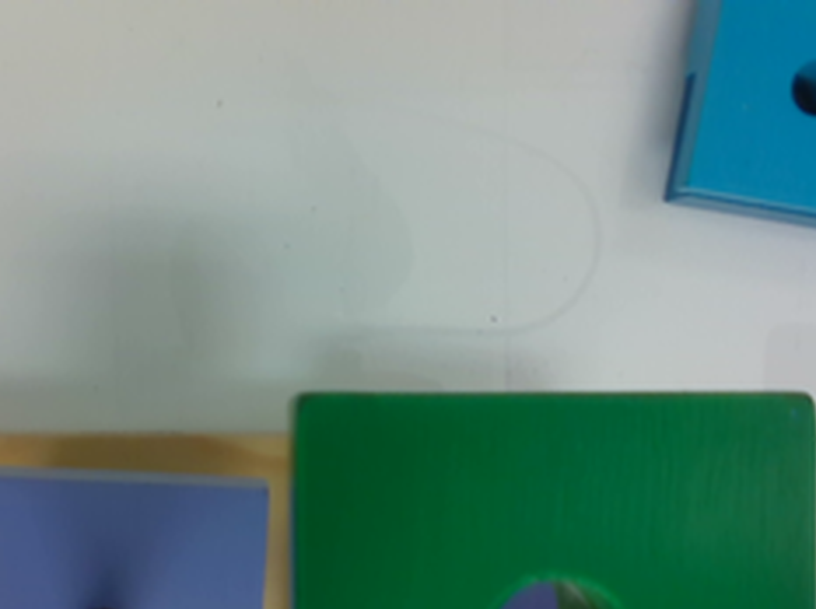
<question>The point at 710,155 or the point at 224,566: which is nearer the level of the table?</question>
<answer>point at 710,155</answer>
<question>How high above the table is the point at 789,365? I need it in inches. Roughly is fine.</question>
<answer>0</answer>
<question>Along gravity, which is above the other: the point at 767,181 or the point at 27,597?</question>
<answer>point at 27,597</answer>
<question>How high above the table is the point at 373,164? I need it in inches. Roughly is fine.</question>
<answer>0</answer>
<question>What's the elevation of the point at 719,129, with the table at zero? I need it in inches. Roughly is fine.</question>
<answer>1</answer>
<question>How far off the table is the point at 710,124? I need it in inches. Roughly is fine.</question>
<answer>1</answer>
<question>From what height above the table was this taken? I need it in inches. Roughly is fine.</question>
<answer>13</answer>
